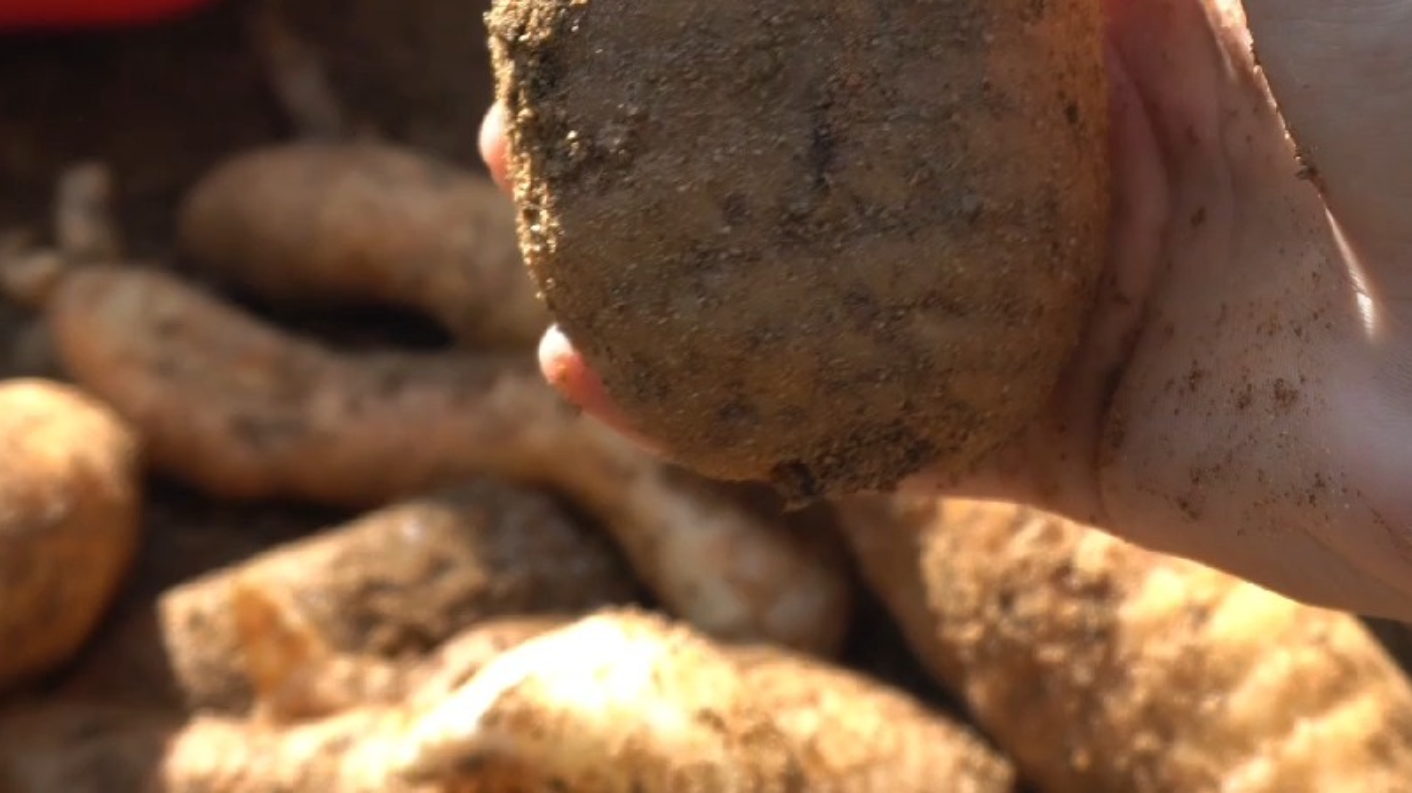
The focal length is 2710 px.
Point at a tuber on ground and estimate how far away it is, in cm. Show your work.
Location: (423, 443)
Edge pixels: (46, 312), (847, 585)
Size in the image = √((847 − 46)² + (585 − 312)²) = 846 px
Real size ≈ 15.0 cm
Distance from the camera = focal length × real size / size in the image = 2710 × 15.0 / 846 = 48.0 cm
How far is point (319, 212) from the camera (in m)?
0.504
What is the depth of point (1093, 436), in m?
0.380
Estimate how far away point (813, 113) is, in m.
0.330
